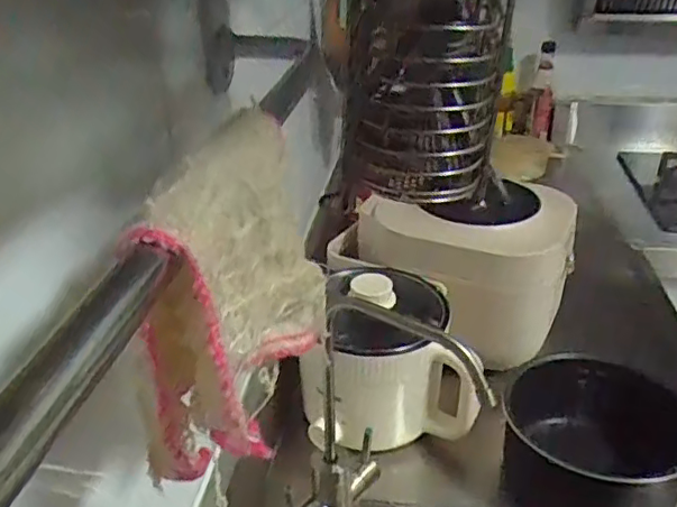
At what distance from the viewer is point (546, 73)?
1517 millimetres

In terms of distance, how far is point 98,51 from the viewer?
41.2 centimetres

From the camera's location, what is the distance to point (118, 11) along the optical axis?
0.397 meters

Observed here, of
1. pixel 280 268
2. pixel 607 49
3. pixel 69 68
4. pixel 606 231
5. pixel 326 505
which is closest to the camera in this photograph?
pixel 280 268

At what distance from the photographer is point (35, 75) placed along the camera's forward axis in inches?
16.30

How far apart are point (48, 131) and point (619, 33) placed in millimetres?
1246

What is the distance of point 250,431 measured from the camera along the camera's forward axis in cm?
21.6

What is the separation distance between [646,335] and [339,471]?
36.58 inches

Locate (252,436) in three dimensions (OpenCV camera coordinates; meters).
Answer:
(-0.029, 0.061, 0.216)

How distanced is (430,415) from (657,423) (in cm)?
25.4

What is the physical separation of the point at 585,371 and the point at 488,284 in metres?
0.139

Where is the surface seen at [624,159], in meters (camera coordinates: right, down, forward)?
(0.618, -0.202, 1.405)

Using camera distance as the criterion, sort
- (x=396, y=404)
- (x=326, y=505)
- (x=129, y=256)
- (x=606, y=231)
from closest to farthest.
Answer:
(x=129, y=256) → (x=326, y=505) → (x=396, y=404) → (x=606, y=231)

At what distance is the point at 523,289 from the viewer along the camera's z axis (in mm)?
742

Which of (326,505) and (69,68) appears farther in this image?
(326,505)

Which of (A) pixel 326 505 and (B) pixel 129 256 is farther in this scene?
(A) pixel 326 505

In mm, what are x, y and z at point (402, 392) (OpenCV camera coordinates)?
(66, 143, 673)

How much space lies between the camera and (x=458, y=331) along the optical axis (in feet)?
2.618

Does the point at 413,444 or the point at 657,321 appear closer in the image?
the point at 413,444

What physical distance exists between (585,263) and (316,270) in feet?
3.496

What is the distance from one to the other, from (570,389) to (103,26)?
58.8 cm

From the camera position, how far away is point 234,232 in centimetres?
25.3

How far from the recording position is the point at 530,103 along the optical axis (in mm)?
1438
